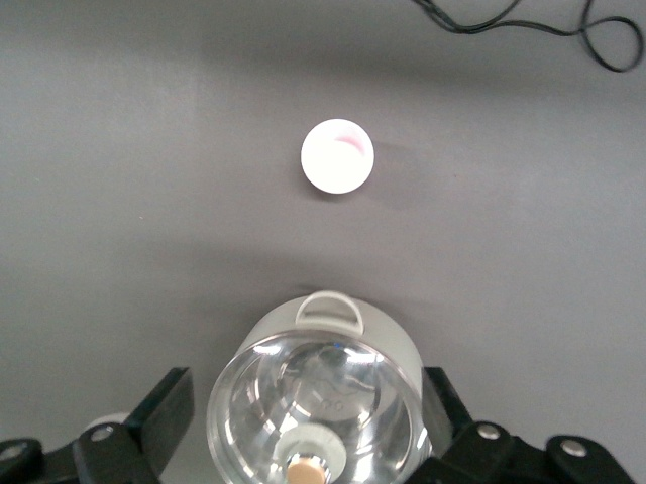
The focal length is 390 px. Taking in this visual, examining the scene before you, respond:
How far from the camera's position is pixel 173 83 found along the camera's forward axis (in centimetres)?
50.3

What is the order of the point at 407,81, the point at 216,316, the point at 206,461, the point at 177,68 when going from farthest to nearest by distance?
1. the point at 206,461
2. the point at 216,316
3. the point at 177,68
4. the point at 407,81

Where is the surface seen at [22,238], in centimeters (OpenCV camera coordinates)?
(-44.8, -0.8, 57.2)

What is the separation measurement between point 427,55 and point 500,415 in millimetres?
476

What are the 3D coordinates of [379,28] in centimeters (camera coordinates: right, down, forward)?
(6.3, -25.6, 46.2)

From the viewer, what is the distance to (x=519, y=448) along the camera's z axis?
4.06 inches

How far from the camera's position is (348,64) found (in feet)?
1.55

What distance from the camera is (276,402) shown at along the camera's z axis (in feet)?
1.69

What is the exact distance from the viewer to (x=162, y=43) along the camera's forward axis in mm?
496

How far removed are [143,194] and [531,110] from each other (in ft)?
1.66

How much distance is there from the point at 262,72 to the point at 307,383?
0.41 meters

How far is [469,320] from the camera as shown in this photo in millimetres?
508

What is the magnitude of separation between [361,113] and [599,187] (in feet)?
0.97

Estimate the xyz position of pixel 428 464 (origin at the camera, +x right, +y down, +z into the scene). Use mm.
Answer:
(23, 49, 86)

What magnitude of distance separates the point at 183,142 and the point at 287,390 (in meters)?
0.36

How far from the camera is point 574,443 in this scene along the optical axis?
0.10 meters

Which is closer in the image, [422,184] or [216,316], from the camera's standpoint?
[422,184]

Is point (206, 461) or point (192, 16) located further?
point (206, 461)

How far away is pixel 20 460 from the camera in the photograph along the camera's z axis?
95mm

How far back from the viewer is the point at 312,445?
1.199ft

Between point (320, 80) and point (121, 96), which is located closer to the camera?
point (320, 80)

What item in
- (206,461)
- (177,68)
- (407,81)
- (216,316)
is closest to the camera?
(407,81)

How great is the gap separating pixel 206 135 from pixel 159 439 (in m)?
0.45
